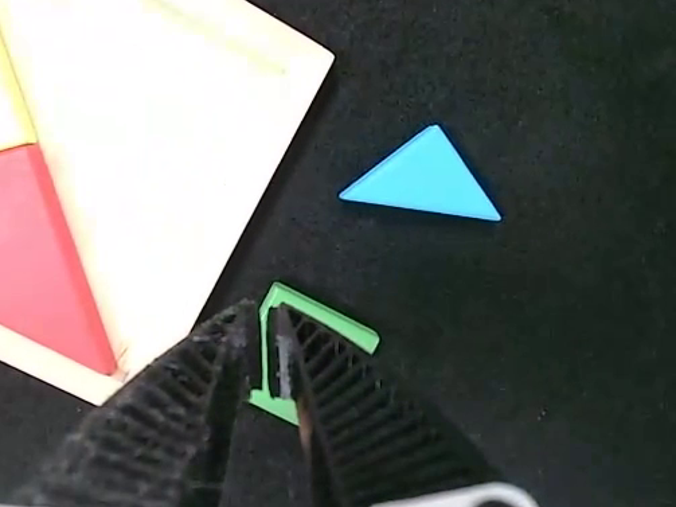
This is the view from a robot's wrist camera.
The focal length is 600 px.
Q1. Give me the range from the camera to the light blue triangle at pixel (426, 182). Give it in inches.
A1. Close to 6.8 inches.

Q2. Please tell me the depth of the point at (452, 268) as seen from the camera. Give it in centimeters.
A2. Roughly 18.7 centimeters from the viewpoint.

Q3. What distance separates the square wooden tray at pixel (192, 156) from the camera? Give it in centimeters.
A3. 17.2 centimeters or so.

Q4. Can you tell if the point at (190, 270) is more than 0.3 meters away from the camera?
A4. No.

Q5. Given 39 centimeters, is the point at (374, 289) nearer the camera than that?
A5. Yes.

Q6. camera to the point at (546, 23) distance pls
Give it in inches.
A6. Close to 7.0 inches.

